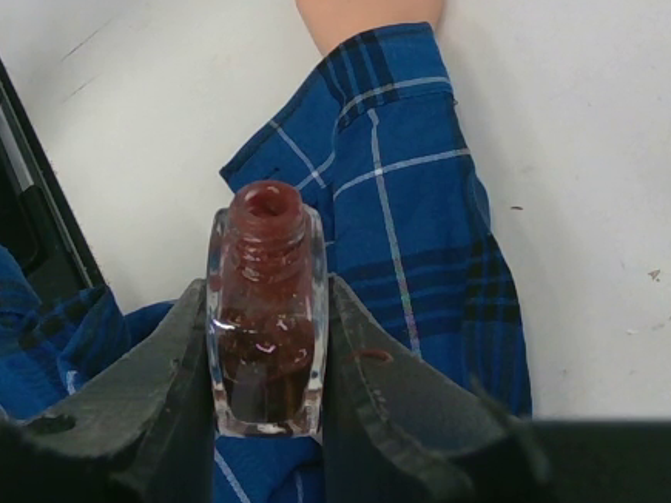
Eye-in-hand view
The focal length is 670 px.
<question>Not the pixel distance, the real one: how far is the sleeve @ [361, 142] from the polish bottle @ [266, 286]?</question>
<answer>The estimated distance from the polish bottle @ [266, 286] to the sleeve @ [361, 142] is 21.8 centimeters.</answer>
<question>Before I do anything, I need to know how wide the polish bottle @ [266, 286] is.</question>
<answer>For the polish bottle @ [266, 286], the width is 2.1 centimeters.</answer>
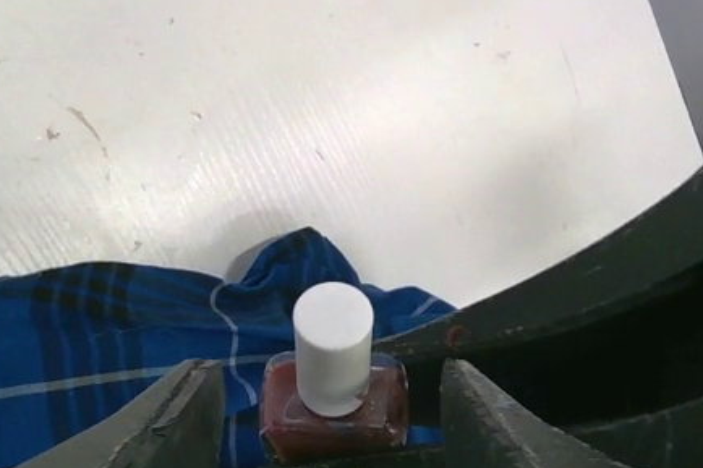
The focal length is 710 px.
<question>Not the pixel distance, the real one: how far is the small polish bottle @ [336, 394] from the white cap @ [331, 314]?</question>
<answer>The estimated distance from the white cap @ [331, 314] to the small polish bottle @ [336, 394] is 2.2 centimeters.</answer>
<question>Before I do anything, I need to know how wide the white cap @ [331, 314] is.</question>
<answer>For the white cap @ [331, 314], the width is 1.5 centimeters.</answer>
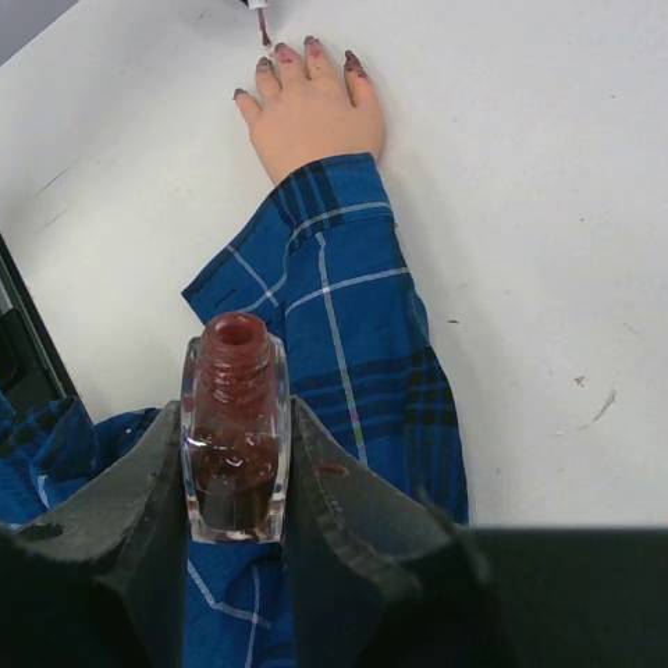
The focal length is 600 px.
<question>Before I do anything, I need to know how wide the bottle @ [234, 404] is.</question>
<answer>For the bottle @ [234, 404], the width is 2.0 centimeters.</answer>
